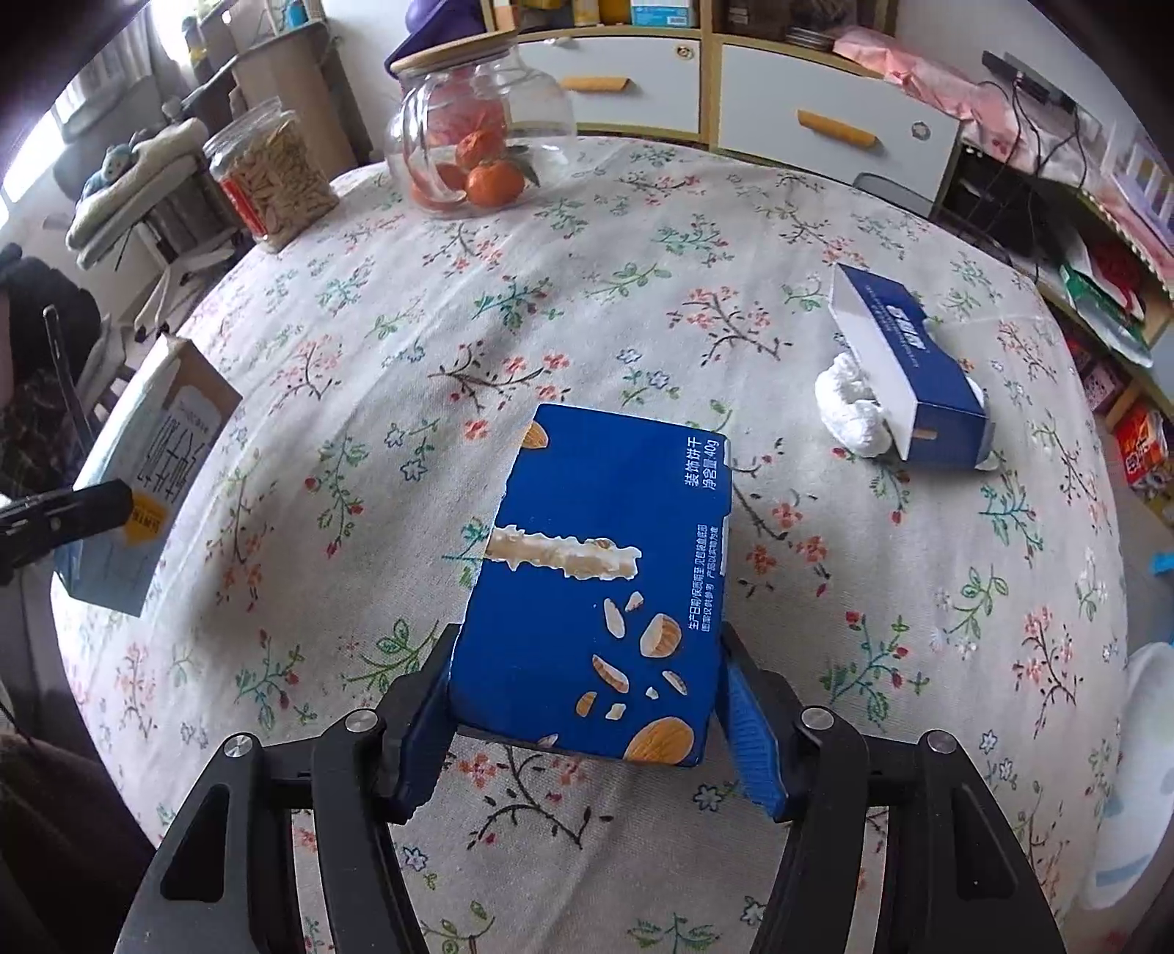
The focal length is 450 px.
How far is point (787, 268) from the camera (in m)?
0.202
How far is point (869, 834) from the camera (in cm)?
9.8
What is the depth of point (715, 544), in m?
0.107
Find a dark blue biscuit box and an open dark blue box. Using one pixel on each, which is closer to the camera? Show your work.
Dark blue biscuit box: at (602, 588), depth: about 10.1 cm
Open dark blue box: at (910, 368), depth: about 13.4 cm
Depths: 10.1 < 13.4
Closer to the camera: dark blue biscuit box
